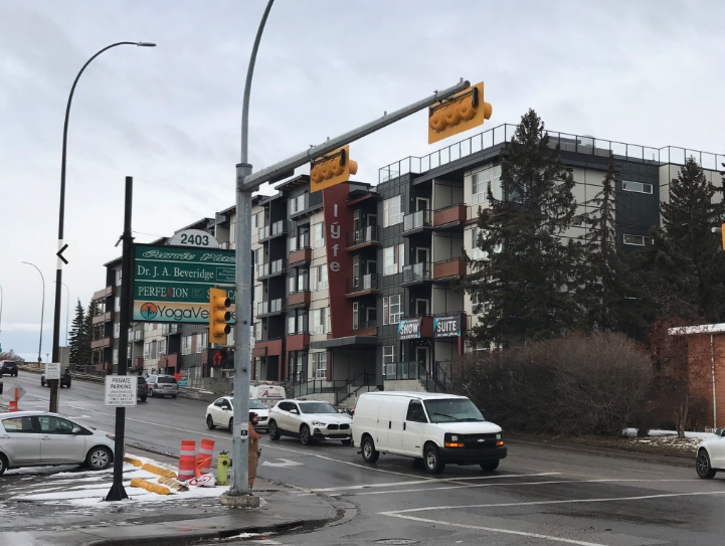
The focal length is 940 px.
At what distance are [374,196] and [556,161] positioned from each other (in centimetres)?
1750

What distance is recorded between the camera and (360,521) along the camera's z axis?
15477 millimetres

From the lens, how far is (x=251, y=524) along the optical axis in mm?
14594

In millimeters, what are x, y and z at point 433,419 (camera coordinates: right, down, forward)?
(1782, 3664, 23359)

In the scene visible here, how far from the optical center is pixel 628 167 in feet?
186

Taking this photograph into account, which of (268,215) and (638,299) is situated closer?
(638,299)

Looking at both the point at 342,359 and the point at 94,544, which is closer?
the point at 94,544

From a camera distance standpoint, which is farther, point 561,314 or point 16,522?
point 561,314

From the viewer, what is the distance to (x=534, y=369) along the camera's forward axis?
35281 mm

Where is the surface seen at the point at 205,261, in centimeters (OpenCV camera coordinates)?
(-323, -23, 1927)

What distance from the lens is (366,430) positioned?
25.7m

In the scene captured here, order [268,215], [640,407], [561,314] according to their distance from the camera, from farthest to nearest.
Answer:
[268,215] > [561,314] > [640,407]

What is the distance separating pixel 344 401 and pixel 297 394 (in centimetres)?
612

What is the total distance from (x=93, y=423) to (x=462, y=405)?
2178 cm

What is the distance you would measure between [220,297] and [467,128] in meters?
6.01

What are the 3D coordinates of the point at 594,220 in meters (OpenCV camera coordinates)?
(12.01, -2.70, 48.38)

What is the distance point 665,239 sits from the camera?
5097 centimetres

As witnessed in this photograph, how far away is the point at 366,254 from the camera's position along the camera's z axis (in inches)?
2514

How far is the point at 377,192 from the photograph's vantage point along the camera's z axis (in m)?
61.9

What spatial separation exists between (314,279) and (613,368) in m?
39.0

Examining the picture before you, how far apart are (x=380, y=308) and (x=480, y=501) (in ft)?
143

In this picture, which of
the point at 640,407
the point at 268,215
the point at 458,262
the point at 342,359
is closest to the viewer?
the point at 640,407

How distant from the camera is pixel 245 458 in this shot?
16.7 metres
